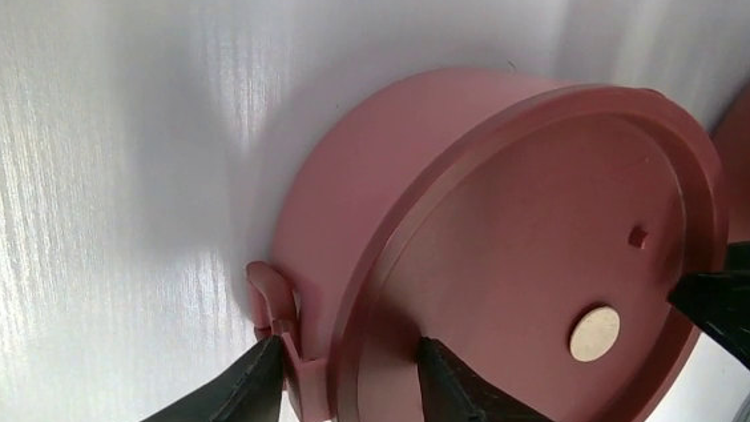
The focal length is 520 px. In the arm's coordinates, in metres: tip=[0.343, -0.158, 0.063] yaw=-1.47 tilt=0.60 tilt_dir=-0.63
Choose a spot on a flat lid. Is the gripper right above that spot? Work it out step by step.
Flat lid: pixel (531, 228)
Spot straight below the gripper: (353, 352)
Error right in the image ≈ 0.050 m
Error up in the image ≈ 0.035 m
Image right, in the arm's axes = (cos(yaw), sin(yaw)) = (cos(-1.47), sin(-1.47)) = (0.101, -0.995)
Image up, in the arm's axes = (-sin(yaw), cos(yaw)) = (0.995, 0.101)
Move = error right × image right + error up × image up = 0.050 × (0.101, -0.995) + 0.035 × (0.995, 0.101) = (0.040, -0.046) m
Target = tip + move = (0.343, -0.158) + (0.040, -0.046) = (0.383, -0.204) m
Length of the move = √(0.040² + (-0.046)²) = 0.061 m
Lined up (within 0.02 m)? 0.061 ≥ 0.02, so no
